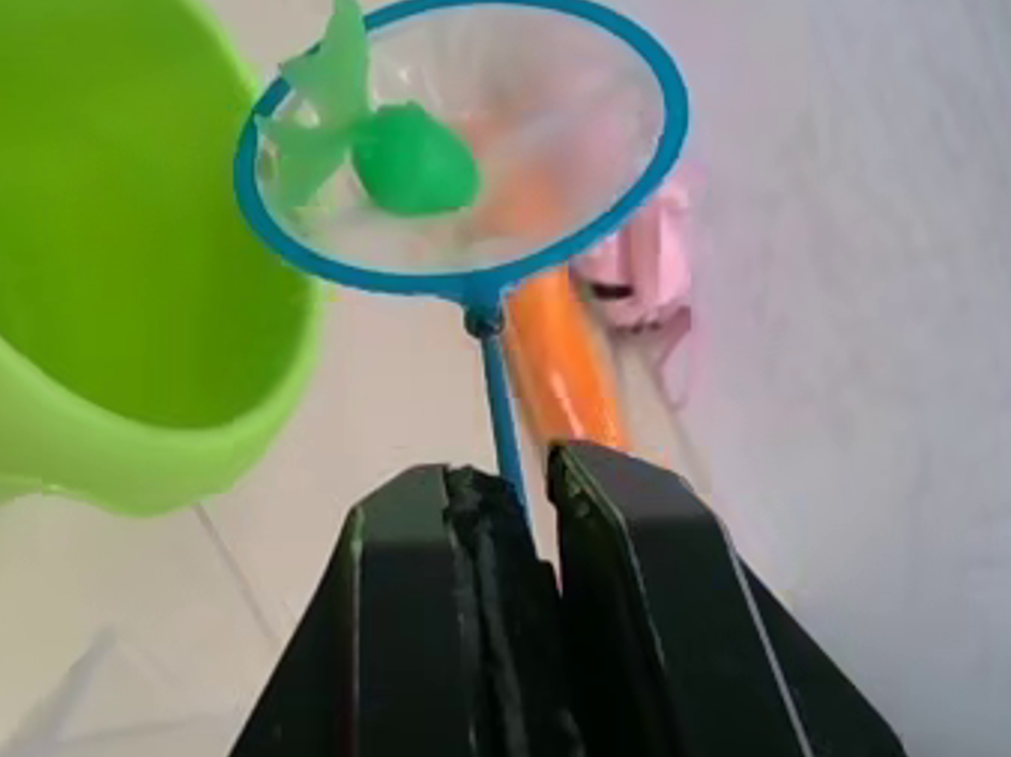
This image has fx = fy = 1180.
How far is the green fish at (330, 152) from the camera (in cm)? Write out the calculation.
Real span ≈ 2.6 cm
Edges: (272, 198), (393, 105)
Apparent span = sqrt((393 - 272)^2 + (198 - 105)^2) = 153 px
Depth = focal length * real span / apparent span = 1180 * 2.6 / 153 = 20.1 cm
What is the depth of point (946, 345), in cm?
62.0
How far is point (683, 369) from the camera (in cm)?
69.2
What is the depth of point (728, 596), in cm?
6.7
